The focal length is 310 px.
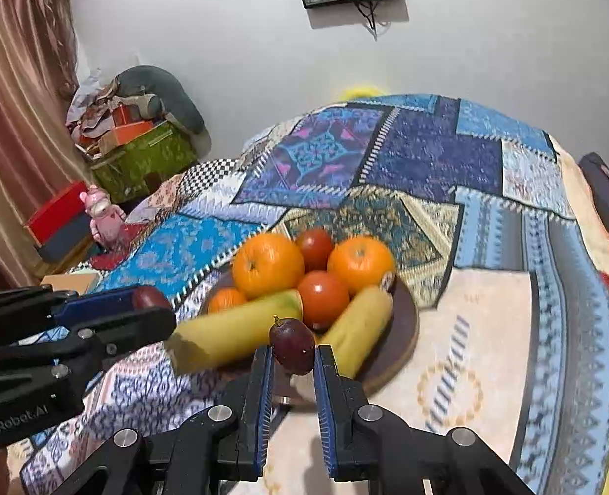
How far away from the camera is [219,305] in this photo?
240mm

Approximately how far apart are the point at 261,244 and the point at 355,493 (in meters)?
0.209

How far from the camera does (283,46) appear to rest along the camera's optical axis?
3.855 ft

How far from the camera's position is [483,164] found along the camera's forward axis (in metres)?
0.390

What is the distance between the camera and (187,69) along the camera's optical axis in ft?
4.437

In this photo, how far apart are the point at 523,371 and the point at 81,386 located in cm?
26.5

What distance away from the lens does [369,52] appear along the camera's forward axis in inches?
42.95

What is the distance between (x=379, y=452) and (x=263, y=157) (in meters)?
0.532

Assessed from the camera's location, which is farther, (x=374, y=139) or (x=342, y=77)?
(x=342, y=77)

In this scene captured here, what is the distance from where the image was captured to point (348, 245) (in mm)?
280

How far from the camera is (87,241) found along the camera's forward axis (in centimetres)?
88.4

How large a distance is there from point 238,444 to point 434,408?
17.0 centimetres

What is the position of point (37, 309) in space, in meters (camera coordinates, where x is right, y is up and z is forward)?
(-0.144, -0.029, 0.116)

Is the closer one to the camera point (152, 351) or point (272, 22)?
point (152, 351)

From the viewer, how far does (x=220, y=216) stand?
0.485m

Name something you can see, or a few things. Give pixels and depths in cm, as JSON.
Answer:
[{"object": "plate", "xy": [403, 343], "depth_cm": 22.0}]

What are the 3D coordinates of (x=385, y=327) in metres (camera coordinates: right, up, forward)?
(0.069, -0.067, 0.247)
